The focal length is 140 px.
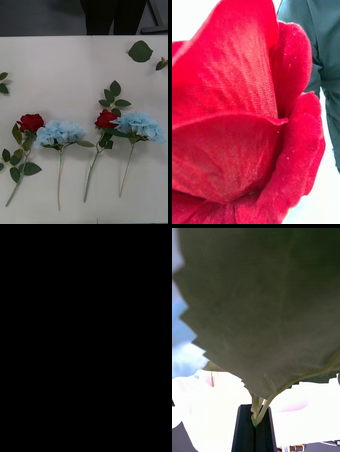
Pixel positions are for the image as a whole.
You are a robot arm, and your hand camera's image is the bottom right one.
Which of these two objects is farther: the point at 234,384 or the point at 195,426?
the point at 195,426

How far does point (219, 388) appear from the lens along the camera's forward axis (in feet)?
1.21

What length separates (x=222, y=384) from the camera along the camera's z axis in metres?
0.36

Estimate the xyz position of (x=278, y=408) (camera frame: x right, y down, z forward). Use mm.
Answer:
(66, 191, 381)

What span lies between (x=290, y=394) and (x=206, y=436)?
1.001 feet

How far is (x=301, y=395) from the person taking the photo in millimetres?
364

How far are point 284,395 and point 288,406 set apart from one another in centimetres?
3.6

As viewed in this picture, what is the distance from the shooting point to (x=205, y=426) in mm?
423

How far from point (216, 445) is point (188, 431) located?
0.10 m

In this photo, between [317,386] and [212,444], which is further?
[212,444]

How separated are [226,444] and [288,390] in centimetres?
27.4

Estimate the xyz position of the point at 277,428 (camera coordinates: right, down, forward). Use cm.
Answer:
(6.4, 25.8, 39.5)

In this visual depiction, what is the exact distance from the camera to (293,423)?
0.39 m

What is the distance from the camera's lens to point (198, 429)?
430mm

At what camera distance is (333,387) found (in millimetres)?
349

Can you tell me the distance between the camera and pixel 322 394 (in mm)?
356
